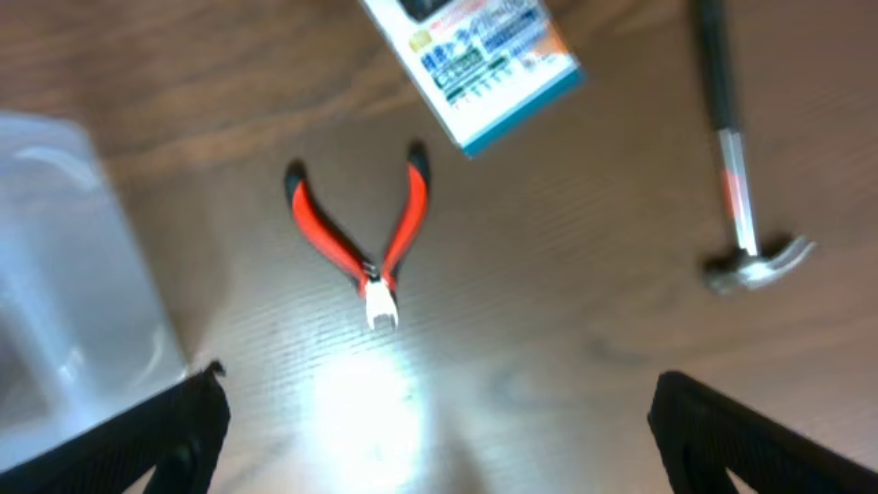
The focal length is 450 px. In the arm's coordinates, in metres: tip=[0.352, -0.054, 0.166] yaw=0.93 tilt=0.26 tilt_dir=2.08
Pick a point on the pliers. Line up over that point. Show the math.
Pliers: pixel (373, 276)
Going straight down, the gripper lands at: (404, 247)
Error right in the picture ≈ -0.018 m
Error up in the picture ≈ -0.017 m
Picture right, in the arm's axes = (cos(yaw), sin(yaw)) = (cos(0.93), sin(0.93)) = (0.598, 0.802)
Picture up, in the arm's axes = (-sin(yaw), cos(yaw)) = (-0.802, 0.598)
Move = error right × picture right + error up × picture up = -0.018 × (0.598, 0.802) + (-0.017) × (-0.802, 0.598) = (0.003, -0.025) m
Target = tip + move = (0.352, -0.054) + (0.003, -0.025) = (0.355, -0.079) m
Length of the move = √(0.003² + (-0.025)²) = 0.025 m
Lined up before the move (within 0.02 m)? 0.025 ≥ 0.02, so no
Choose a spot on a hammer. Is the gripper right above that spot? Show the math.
Hammer: pixel (748, 269)
Going straight down, the gripper lands at: (404, 247)
Error right in the picture ≈ 0.220 m
Error up in the picture ≈ -0.016 m
Picture right, in the arm's axes = (cos(yaw), sin(yaw)) = (cos(0.93), sin(0.93)) = (0.598, 0.802)
Picture up, in the arm's axes = (-sin(yaw), cos(yaw)) = (-0.802, 0.598)
Move = error right × picture right + error up × picture up = 0.220 × (0.598, 0.802) + (-0.016) × (-0.802, 0.598) = (0.144, 0.167) m
Target = tip + move = (0.352, -0.054) + (0.144, 0.167) = (0.496, 0.113) m
Length of the move = √(0.144² + 0.167²) = 0.221 m
Lined up (within 0.02 m)? 0.221 ≥ 0.02, so no
